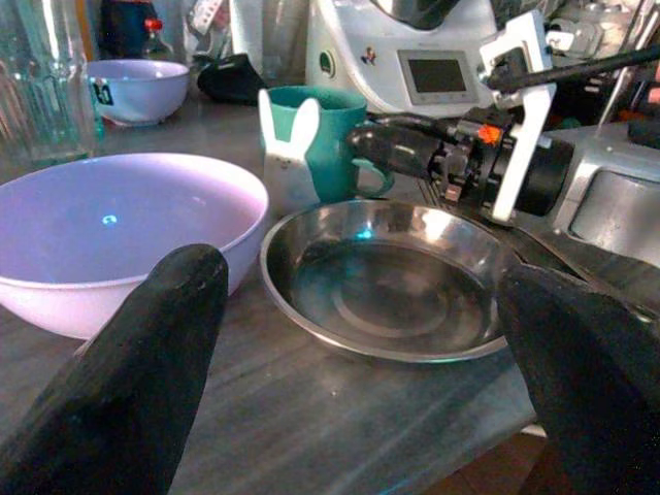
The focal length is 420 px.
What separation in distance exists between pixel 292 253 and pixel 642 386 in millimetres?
224

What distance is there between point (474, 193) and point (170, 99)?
0.413m

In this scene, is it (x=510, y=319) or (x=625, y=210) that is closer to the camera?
(x=510, y=319)

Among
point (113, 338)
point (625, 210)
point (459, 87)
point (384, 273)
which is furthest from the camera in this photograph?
point (459, 87)

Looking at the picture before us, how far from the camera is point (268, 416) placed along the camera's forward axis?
0.187 metres

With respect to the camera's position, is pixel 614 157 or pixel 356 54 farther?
pixel 356 54

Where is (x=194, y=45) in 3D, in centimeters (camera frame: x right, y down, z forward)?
(-21.5, -30.5, 64.0)

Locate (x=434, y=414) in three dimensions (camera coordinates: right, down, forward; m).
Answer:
(0.046, 0.078, 0.195)

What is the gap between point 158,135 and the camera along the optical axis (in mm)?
501

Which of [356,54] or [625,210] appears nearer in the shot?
[625,210]

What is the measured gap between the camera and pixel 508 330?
9.7 centimetres

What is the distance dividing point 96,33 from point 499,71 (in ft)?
1.880

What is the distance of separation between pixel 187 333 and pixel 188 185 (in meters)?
0.219

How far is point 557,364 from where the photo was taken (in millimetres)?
78

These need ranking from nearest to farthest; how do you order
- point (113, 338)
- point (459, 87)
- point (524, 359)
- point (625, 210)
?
point (113, 338)
point (524, 359)
point (625, 210)
point (459, 87)

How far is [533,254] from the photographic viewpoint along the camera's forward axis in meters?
0.314

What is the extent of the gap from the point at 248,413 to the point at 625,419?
6.21 inches

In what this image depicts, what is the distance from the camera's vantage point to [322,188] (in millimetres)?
317

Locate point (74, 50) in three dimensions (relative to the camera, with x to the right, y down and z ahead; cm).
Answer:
(-21.6, -16.2, 34.8)

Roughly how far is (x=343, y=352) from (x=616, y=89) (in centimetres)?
79.3

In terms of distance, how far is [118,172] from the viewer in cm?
26.3

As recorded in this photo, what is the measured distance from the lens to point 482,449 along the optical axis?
0.188m

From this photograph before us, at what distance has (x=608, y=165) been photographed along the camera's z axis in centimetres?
23.0
